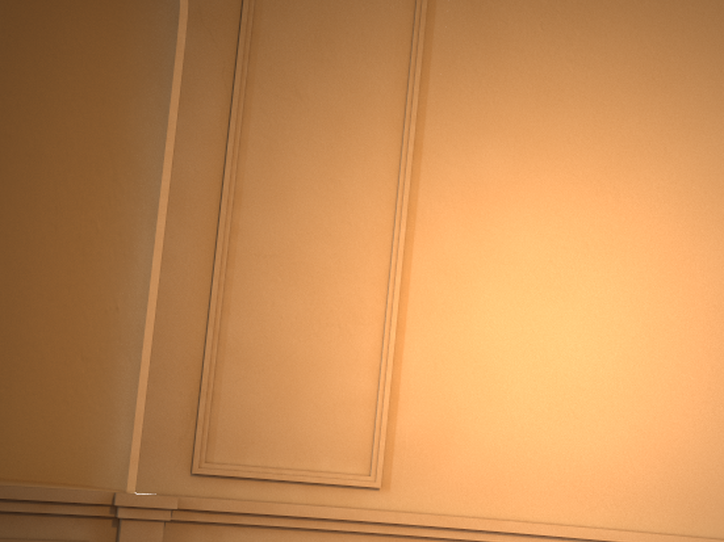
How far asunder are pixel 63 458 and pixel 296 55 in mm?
1770

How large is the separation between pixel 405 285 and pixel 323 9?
44.0 inches

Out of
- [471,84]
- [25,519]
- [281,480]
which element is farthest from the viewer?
[471,84]

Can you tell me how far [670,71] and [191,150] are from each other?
6.25 feet

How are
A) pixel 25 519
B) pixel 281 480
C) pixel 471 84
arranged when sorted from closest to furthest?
pixel 25 519
pixel 281 480
pixel 471 84

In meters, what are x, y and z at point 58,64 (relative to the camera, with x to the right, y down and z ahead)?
(-1.15, -0.78, 4.79)

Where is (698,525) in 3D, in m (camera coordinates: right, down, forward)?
(1.29, 0.98, 4.32)

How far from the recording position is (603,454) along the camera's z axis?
4455 mm

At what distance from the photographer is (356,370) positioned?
4.53 m

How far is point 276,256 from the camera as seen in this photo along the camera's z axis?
4544 millimetres

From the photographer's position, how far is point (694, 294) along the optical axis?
4489 millimetres

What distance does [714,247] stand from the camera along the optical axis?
450cm

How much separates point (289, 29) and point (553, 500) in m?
2.09

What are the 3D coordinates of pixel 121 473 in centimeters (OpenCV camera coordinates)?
(-87, 74, 435)

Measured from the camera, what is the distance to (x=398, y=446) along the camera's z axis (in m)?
4.51

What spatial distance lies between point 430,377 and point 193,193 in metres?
1.12

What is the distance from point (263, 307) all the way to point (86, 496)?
933 millimetres

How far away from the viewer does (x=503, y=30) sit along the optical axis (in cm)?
477

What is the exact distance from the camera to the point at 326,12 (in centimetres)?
471

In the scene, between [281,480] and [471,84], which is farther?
[471,84]

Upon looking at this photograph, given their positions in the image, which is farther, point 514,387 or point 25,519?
point 514,387

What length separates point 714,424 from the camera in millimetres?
4376
